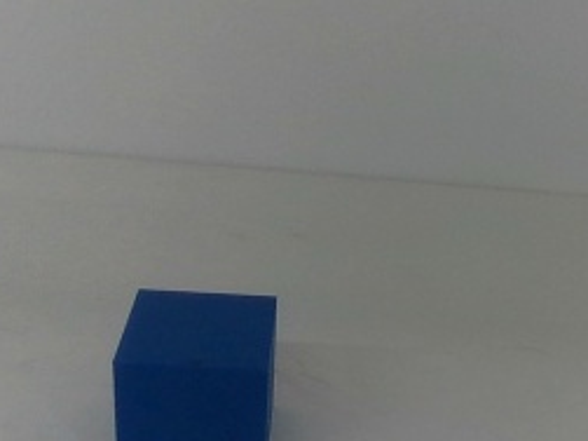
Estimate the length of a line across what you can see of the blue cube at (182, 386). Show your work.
Actual span ≈ 5.3 cm
Opposite edges: (114, 383), (271, 391)
Span in the image = √((271 − 114)² + (391 − 383)²) = 157 px
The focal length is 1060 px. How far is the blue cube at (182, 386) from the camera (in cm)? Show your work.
Depth = focal length × actual span / span in the image = 1060 × 5.3 / 157 = 35.8 cm
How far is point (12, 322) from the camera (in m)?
0.46
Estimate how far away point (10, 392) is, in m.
0.42
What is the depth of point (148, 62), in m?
0.62
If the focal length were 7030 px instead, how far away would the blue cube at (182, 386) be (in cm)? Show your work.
Depth = focal length × actual span / span in the image = 7030 × 5.3 / 157 = 237.3 cm
